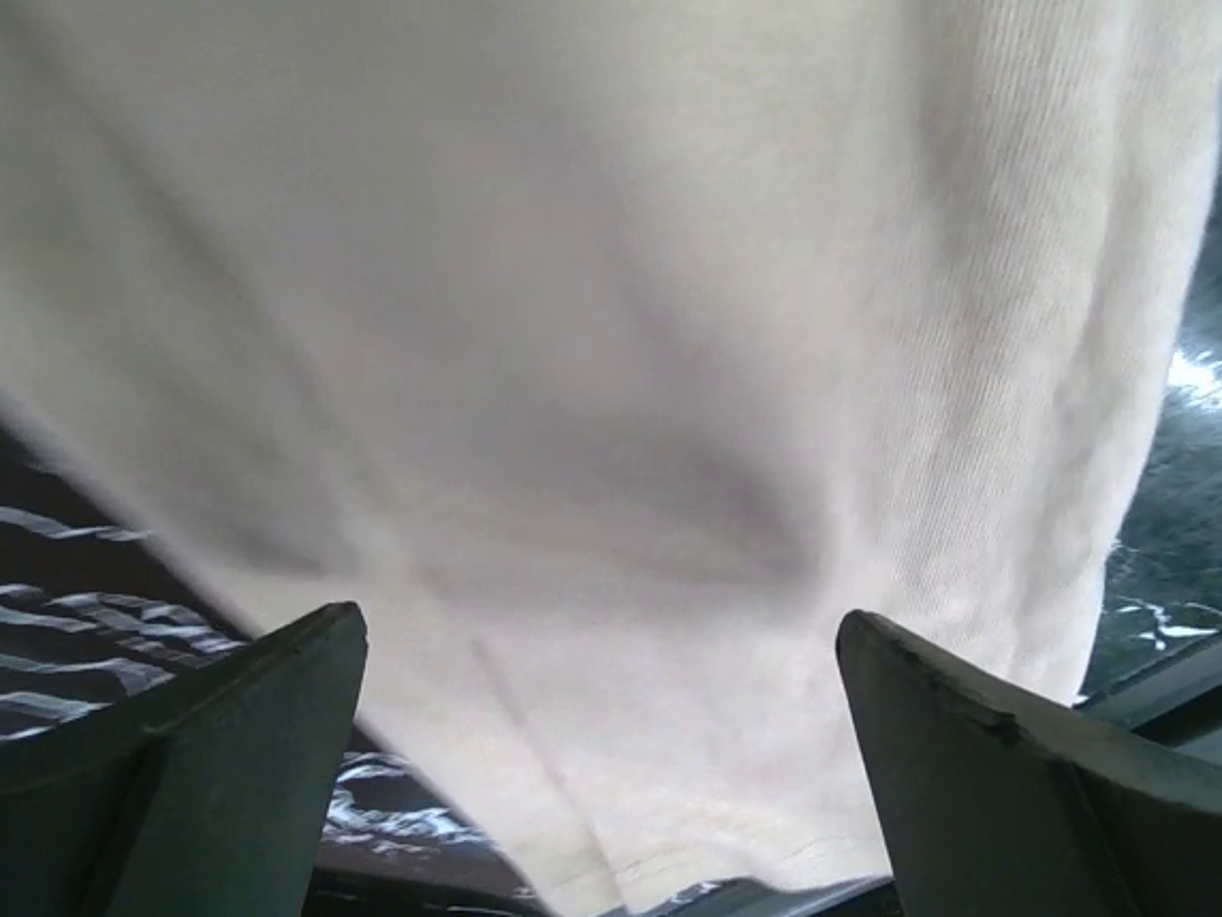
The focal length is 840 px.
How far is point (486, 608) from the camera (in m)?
0.174
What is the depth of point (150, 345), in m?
0.122
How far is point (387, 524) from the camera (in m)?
0.154
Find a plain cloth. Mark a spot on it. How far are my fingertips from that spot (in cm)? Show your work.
Where the fingertips would meet: at (601, 629), depth: about 14.9 cm
Plain cloth: at (631, 383), depth: about 12.5 cm
Forward = object depth - fingertip depth = 12.5 - 14.9 = -2.4 cm
Right of the fingertips: about 0.5 cm
Down from the fingertips: about -4.0 cm
Straight-line distance = sqrt(forward^2 + right^2 + down^2) = sqrt((-2.4)^2 + 0.5^2 + (-4.0)^2) = 4.7 cm
